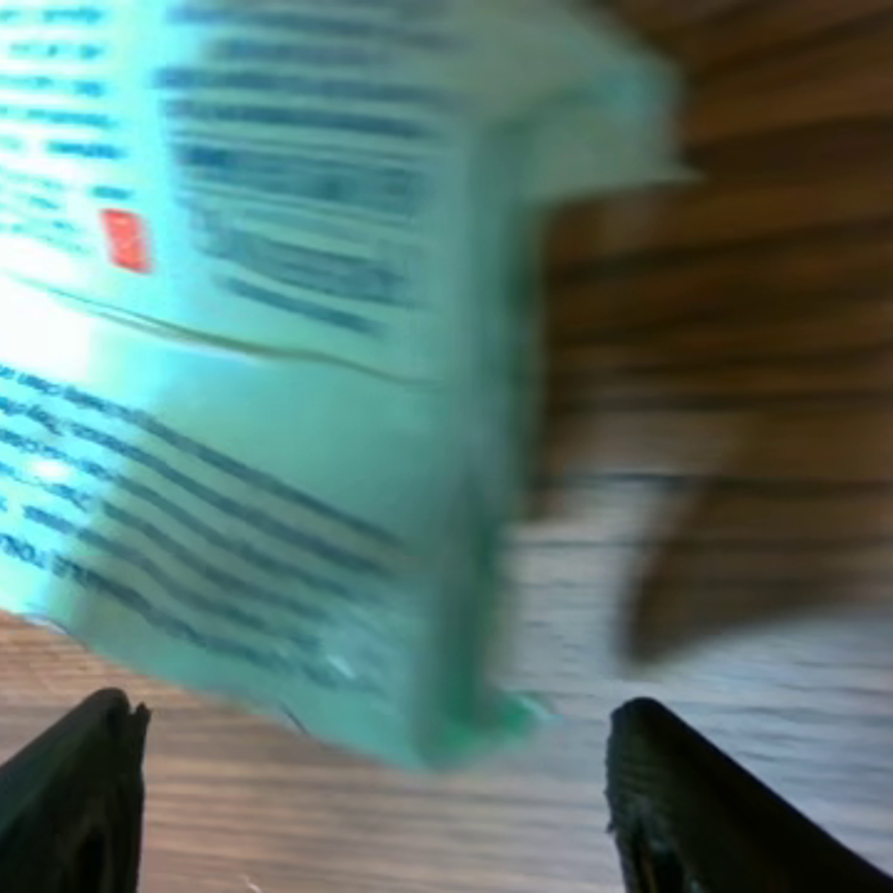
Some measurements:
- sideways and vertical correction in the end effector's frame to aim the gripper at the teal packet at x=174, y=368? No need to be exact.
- Go 0.02 meters left and 0.04 meters up.
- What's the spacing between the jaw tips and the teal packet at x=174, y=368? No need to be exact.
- About 0.05 meters straight-line.
